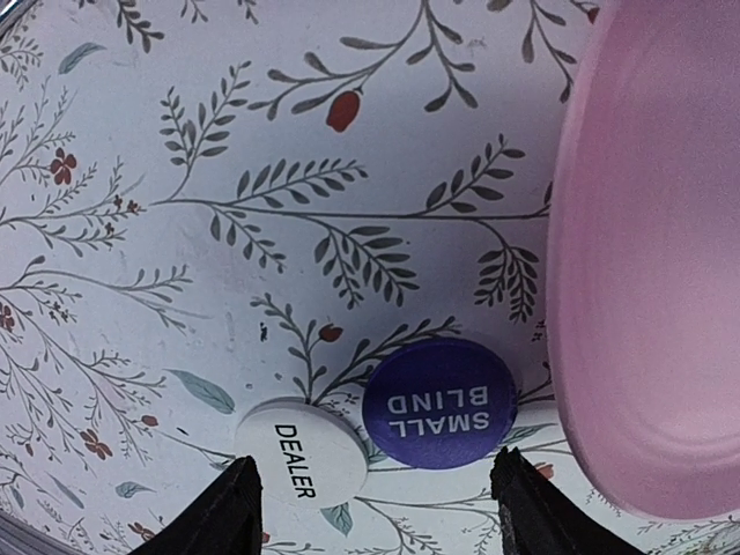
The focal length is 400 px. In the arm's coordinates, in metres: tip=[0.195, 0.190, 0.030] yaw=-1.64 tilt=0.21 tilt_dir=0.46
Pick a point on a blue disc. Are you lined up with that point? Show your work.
Blue disc: at (441, 398)
Where the gripper would land: (384, 430)
Offset right in the picture: about 0.017 m
Offset up in the picture: about 0.012 m
Picture right, in the arm's axes = (cos(yaw), sin(yaw)) = (cos(-1.64), sin(-1.64)) = (-0.069, -0.998)
Picture up, in the arm's axes = (-sin(yaw), cos(yaw)) = (0.998, -0.069)
Move = offset right * picture right + offset up * picture up = 0.017 * (-0.069, -0.998) + 0.012 * (0.998, -0.069) = (0.011, -0.018) m
Target = tip + move = (0.195, 0.190) + (0.011, -0.018) = (0.206, 0.172) m
Length of the move = sqrt(0.011^2 + (-0.018)^2) = 0.021 m
Lined up (within 0.02 m)? 0.021 >= 0.02, so no
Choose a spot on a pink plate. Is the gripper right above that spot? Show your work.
Pink plate: at (643, 271)
Where the gripper would land: (384, 430)
Offset right in the picture: about 0.074 m
Offset up in the picture: about 0.050 m
Picture right, in the arm's axes = (cos(yaw), sin(yaw)) = (cos(-1.64), sin(-1.64)) = (-0.069, -0.998)
Picture up, in the arm's axes = (-sin(yaw), cos(yaw)) = (0.998, -0.069)
Move = offset right * picture right + offset up * picture up = 0.074 * (-0.069, -0.998) + 0.050 * (0.998, -0.069) = (0.045, -0.077) m
Target = tip + move = (0.195, 0.190) + (0.045, -0.077) = (0.240, 0.113) m
Length of the move = sqrt(0.045^2 + (-0.077)^2) = 0.089 m
Lined up (within 0.02 m)? 0.089 >= 0.02, so no
